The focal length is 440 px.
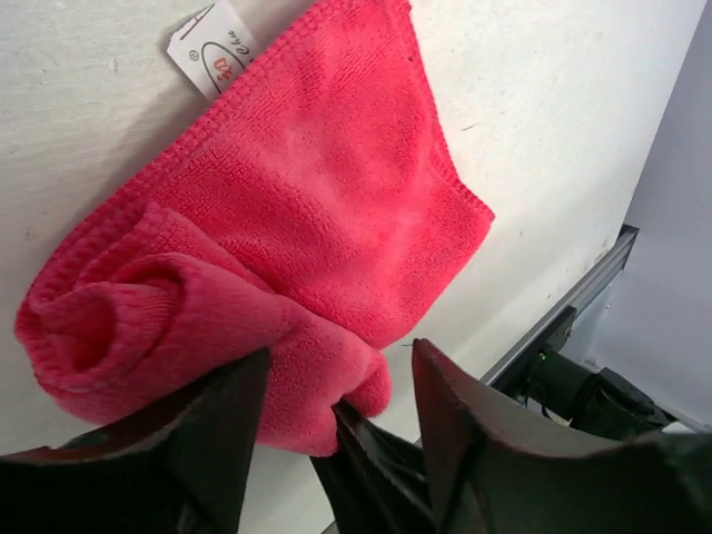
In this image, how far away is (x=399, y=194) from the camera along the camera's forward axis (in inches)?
7.45

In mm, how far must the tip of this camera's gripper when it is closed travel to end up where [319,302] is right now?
27

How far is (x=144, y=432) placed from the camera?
7.3 cm

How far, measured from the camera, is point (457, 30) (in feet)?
0.641

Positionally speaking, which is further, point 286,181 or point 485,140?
point 485,140

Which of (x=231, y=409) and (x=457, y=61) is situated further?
(x=457, y=61)

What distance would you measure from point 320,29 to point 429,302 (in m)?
0.140

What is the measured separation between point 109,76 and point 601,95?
1.174 ft

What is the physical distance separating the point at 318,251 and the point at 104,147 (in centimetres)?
7.6

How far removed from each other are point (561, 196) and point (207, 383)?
1.173ft

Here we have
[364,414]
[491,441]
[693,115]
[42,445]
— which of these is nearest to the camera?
[491,441]

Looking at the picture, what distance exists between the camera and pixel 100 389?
0.333 feet

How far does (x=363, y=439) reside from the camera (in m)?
0.184

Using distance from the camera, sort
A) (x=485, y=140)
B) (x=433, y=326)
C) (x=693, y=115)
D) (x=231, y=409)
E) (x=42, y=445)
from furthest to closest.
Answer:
(x=693, y=115) → (x=433, y=326) → (x=485, y=140) → (x=42, y=445) → (x=231, y=409)

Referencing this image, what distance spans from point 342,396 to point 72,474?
0.148m

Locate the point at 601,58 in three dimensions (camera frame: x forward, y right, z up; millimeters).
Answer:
(315, 175, 156)

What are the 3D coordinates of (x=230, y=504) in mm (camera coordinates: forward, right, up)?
(104, -32, -57)

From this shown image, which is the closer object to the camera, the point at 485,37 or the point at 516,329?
the point at 485,37

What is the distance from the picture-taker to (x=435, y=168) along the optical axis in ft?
0.666

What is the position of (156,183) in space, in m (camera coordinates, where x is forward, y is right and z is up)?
(0.120, -0.058, 0.024)

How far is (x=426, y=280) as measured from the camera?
22.0 cm

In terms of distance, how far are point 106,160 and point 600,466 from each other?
131 mm

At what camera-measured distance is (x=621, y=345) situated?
29.61 inches

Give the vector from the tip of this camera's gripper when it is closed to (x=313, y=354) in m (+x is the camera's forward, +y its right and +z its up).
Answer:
(0.004, -0.009, -0.005)

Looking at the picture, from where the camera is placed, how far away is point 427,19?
180mm

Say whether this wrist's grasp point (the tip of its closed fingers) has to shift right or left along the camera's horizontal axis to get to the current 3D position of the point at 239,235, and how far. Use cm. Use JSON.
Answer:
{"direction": "left", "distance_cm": 3.2}

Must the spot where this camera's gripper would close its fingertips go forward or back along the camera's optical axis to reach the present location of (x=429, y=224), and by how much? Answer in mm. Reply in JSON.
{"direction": "forward", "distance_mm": 65}
